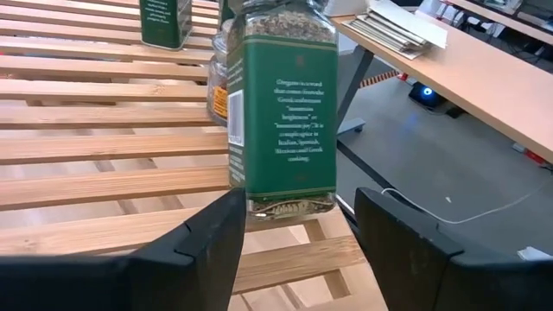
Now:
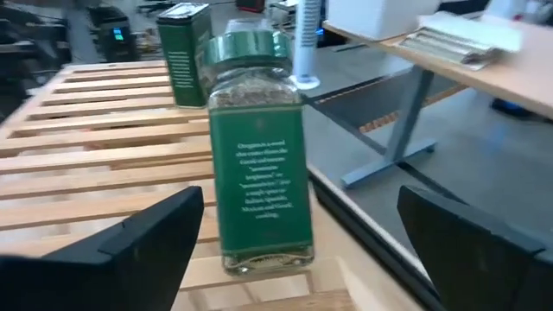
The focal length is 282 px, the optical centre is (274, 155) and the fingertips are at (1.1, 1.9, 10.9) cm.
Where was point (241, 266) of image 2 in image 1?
[263, 211]
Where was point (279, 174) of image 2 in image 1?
[314, 117]
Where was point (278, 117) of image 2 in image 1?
[317, 57]
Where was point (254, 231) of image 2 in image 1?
[285, 174]
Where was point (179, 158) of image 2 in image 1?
[155, 101]
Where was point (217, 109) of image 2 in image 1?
[255, 36]
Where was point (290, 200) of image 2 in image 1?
[321, 145]
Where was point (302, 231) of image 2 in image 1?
[329, 177]
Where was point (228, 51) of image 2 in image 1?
out of view
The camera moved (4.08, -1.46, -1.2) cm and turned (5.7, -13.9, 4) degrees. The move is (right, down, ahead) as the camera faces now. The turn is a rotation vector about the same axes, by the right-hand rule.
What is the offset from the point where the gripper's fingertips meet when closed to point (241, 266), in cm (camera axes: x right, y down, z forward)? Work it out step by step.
Same point in image 1: (263, 211)
Lens distortion: small
With the camera's turn undone = (263, 211) rotated by (-5.7, 13.9, -4) degrees = (338, 241)
Disparity in x = 338 - 241 = 97 px
Pixels from centre = 338 - 274 = 64 px
Depth = (focal length · move right - pixels from centre · move ahead) / disparity = (282 · 4.08 - 64 · (-1.2)) / 97 = (1150.56 - (-76.8)) / 97 = 1227.36 / 97 = 12.7 cm
Right of the camera = (x - centre x) · depth / focal length = (241 - 274) · 12.7 / 282 = -1.5 cm
Down from the camera = (y - centre y) · depth / focal length = (266 - 155) · 12.7 / 282 = 5.0 cm
From the fingertips = (right, down, depth) - fingertips = (-1.5, 5.0, 12.7) - (1.1, 1.9, 10.9) = (-2.6, 3.1, 1.8) cm
Between the fingers? no
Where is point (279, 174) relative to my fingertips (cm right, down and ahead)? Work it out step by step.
Same point in image 1: (314, 117)
Lens distortion: small
With the camera's turn undone = (314, 117) rotated by (-5.7, 13.9, -4) degrees = (385, 138)
Disparity in x = 385 - 279 = 106 px
Pixels from centre = 385 - 274 = 111 px
Depth = (focal length · move right - pixels from centre · move ahead) / disparity = (282 · 4.08 - 111 · (-1.2)) / 106 = (1150.56 - (-133.2)) / 106 = 1283.76 / 106 = 12.1 cm
Right of the camera = (x - centre x) · depth / focal length = (279 - 274) · 12.1 / 282 = 0.2 cm
Down from the camera = (y - centre y) · depth / focal length = (174 - 155) · 12.1 / 282 = 0.8 cm
From the fingertips = (right, down, depth) - fingertips = (0.2, 0.8, 12.1) - (1.1, 1.9, 10.9) = (-0.9, -1.1, 1.2) cm
Between the fingers? maybe
